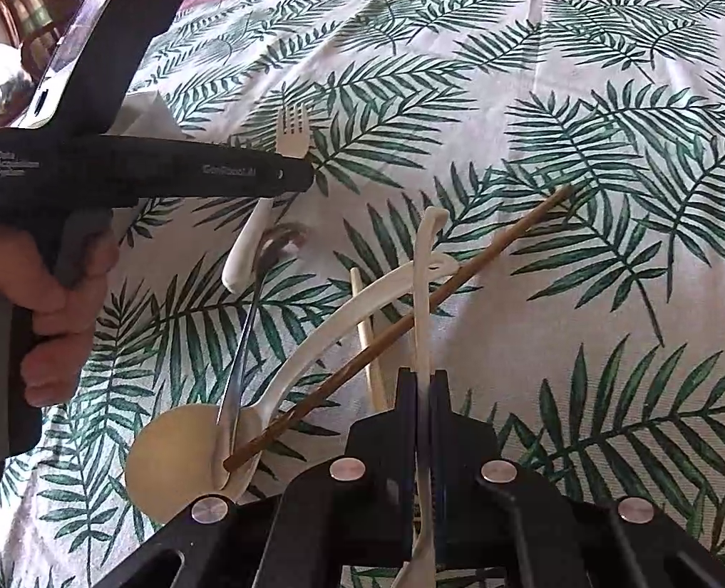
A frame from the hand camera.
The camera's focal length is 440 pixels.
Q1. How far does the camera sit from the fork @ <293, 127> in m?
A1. 0.297 m, roughly.

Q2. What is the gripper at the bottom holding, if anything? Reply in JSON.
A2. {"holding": "a long, thin, cream-coloured utensil handle"}

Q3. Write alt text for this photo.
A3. Two black handheld grippers reach over assorted utensils lying on a patterned tablecloth.

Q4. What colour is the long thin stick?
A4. The long thin stick is brown.

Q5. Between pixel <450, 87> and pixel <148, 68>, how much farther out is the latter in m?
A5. 0.225 m, approximately.

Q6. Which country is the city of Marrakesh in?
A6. Marrakesh is in Morocco.

